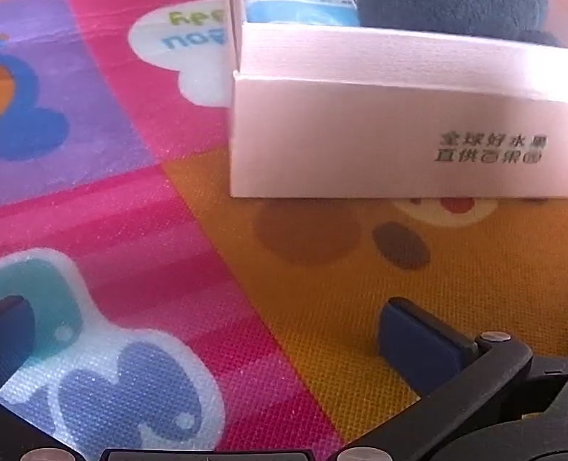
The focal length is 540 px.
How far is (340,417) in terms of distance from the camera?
14.8 cm

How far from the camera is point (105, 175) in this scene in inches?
8.23

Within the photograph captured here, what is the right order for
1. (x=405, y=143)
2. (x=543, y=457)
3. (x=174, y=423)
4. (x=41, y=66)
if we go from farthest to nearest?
(x=41, y=66) > (x=405, y=143) > (x=174, y=423) > (x=543, y=457)

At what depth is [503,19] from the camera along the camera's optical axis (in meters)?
0.20

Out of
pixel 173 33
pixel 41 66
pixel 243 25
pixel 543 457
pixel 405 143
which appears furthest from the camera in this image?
pixel 173 33

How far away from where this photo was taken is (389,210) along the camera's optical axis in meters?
0.21

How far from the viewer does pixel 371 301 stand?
0.576 ft

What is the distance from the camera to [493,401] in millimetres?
84

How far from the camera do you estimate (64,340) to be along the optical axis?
0.15 m

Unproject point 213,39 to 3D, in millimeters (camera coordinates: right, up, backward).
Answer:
(-40, 112, -302)

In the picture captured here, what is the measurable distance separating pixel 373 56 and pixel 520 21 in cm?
8.2

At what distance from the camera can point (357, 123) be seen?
190mm

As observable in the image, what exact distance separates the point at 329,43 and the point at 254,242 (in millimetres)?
74

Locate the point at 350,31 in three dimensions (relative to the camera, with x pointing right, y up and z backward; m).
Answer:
(0.023, 0.065, -0.169)

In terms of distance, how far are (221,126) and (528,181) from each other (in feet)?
0.46

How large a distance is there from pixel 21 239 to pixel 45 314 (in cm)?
3.7

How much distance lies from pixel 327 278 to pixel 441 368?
0.240 feet

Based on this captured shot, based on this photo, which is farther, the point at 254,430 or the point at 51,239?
the point at 51,239

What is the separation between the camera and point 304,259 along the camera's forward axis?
0.615 ft

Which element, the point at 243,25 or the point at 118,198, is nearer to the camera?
the point at 243,25

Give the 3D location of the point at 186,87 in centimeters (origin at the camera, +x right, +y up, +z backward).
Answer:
(-4.8, 7.2, -26.1)

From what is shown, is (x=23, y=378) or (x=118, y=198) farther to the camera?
(x=118, y=198)

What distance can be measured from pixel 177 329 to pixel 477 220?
0.411 ft
